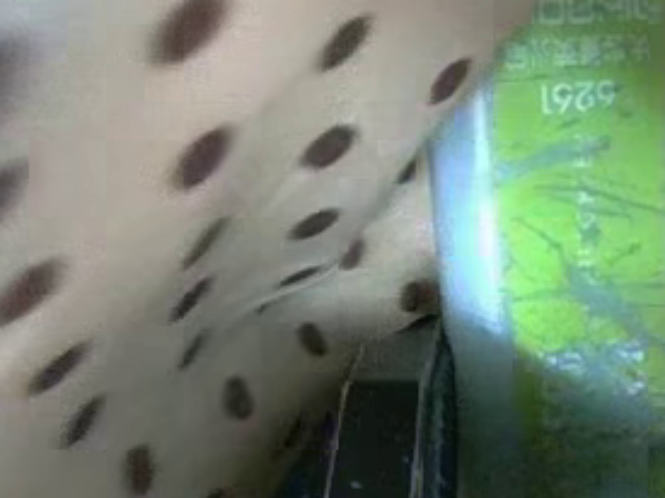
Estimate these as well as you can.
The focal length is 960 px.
Q1. How much distance separates the camera from the light green marker at (x=571, y=380)? No need to be exact.
A1. 8cm

Q2. i need the depth for the spot at pixel (x=310, y=467)
No need to be exact.
A2. 7cm

Q3. Give me the depth of the spot at pixel (x=397, y=100). No need to be exact.
A3. 8cm

Q4. the depth at the spot at pixel (x=339, y=329)? No need to be exact.
A4. 10cm

